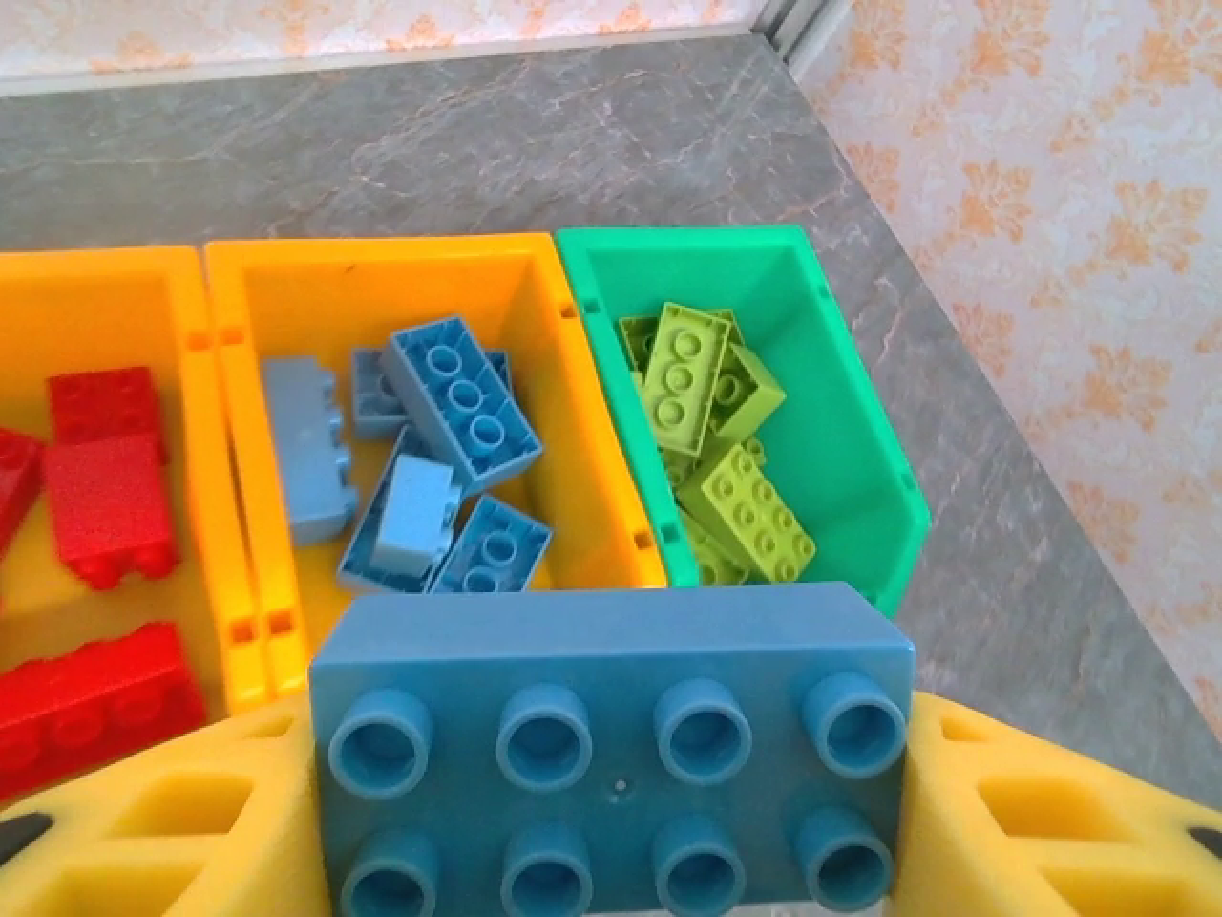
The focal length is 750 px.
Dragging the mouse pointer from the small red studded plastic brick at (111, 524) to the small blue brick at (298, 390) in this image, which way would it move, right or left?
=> right
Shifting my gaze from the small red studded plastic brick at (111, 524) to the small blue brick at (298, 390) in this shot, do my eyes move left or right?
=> right
